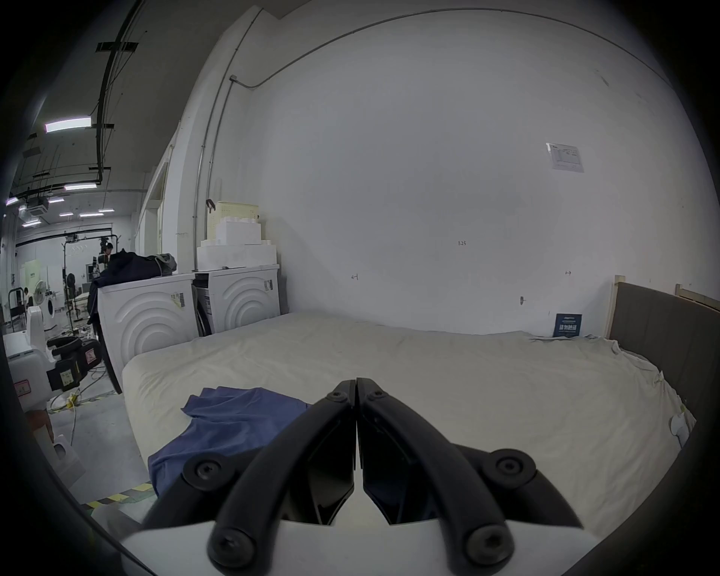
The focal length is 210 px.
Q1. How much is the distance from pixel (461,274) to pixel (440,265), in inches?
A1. 4.9

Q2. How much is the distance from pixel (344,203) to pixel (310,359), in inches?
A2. 39.0

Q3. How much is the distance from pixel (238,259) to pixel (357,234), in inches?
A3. 31.4

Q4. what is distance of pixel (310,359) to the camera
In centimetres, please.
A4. 76.4

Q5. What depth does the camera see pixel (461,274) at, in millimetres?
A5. 1043

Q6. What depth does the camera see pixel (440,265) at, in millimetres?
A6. 1090

